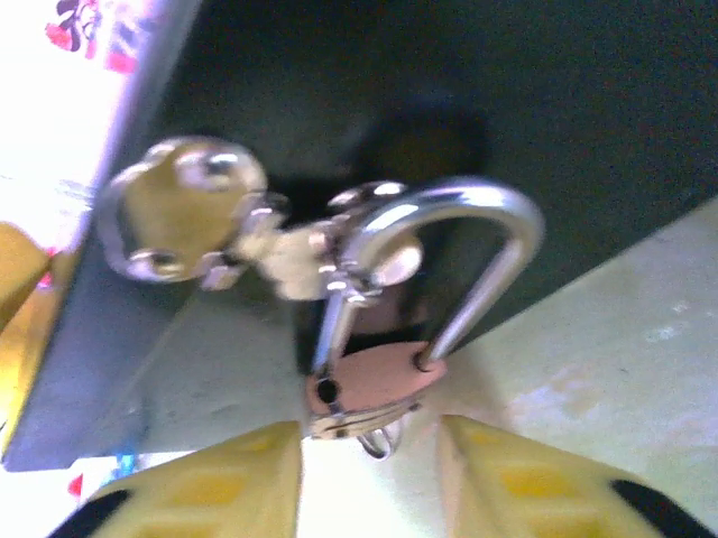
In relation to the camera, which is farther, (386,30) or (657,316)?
(657,316)

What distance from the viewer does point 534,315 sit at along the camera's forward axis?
0.316ft

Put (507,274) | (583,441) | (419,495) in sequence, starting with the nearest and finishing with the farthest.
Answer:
1. (507,274)
2. (583,441)
3. (419,495)

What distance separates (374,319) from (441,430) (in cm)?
3.2

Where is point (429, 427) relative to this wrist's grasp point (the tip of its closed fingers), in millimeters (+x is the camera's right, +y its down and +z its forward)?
(16, 5, 21)

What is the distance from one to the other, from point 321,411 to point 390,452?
0.154 feet

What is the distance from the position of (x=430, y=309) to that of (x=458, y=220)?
0.085 ft

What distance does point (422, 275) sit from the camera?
69mm

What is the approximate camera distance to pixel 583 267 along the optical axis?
0.09m

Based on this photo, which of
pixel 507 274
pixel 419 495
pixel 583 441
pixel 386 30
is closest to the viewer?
pixel 386 30

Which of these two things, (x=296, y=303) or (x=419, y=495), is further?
(x=419, y=495)

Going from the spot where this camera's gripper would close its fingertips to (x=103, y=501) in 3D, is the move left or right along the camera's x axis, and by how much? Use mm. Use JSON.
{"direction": "left", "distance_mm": 39}

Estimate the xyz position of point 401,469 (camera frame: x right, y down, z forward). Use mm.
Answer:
(11, 55, 119)

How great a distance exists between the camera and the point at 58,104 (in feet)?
1.73

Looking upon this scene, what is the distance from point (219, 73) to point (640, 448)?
0.09 m

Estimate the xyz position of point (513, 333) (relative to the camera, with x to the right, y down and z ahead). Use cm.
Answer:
(3.5, 1.5, 10.0)

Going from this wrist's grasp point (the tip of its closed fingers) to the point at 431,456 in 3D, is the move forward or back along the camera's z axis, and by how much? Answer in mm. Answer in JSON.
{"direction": "forward", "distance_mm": 19}

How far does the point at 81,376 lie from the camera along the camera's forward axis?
0.236ft

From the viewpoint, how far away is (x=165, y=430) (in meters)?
0.11

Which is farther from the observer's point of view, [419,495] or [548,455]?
[419,495]

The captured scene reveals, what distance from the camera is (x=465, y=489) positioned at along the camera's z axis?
7.3cm

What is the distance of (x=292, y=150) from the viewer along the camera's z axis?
0.142 ft

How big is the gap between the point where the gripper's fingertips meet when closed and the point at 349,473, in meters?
0.05

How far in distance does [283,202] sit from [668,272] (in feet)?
0.23

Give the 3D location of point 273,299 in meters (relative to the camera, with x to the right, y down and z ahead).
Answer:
(-0.013, 0.005, 0.066)

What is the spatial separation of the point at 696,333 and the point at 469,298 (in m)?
0.04

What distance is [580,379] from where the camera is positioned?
86mm
